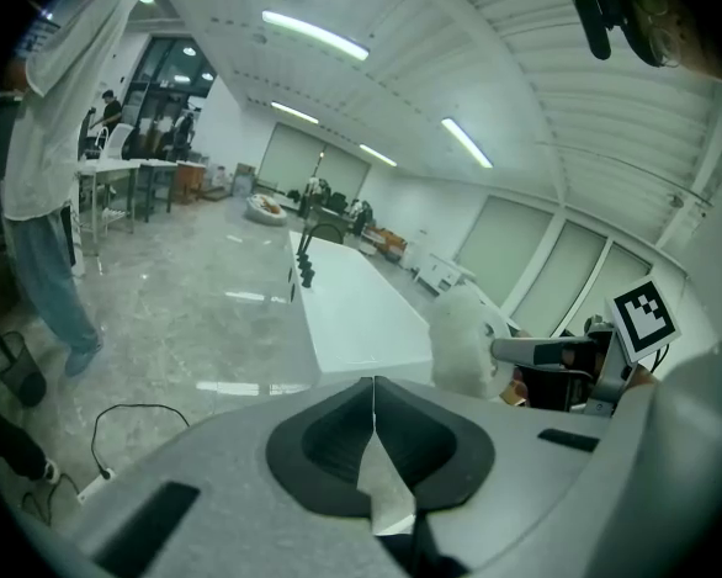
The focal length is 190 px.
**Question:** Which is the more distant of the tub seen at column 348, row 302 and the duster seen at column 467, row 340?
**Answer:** tub

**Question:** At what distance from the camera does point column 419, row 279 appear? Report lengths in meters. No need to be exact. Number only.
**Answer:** 4.1

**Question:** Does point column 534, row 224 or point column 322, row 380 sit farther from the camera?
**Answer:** point column 534, row 224

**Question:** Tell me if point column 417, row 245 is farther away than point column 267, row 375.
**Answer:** yes

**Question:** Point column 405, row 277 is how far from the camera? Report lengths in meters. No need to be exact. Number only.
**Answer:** 4.1

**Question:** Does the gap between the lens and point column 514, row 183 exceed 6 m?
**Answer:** no

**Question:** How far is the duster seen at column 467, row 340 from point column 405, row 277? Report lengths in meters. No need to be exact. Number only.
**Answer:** 4.0

